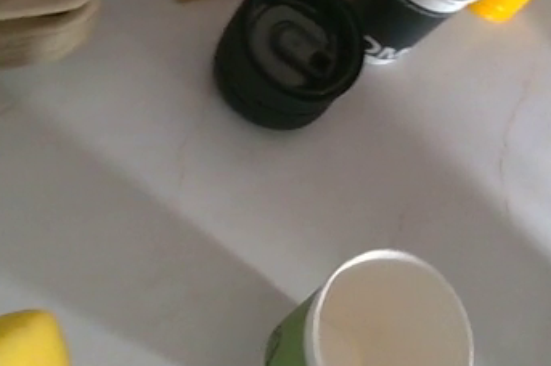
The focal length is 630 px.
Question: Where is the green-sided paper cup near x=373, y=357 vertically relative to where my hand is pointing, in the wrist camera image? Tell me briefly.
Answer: 8.9 inches down relative to the gripper axis.

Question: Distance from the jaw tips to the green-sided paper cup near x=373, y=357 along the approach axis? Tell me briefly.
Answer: 8.0 inches from the fingertips.

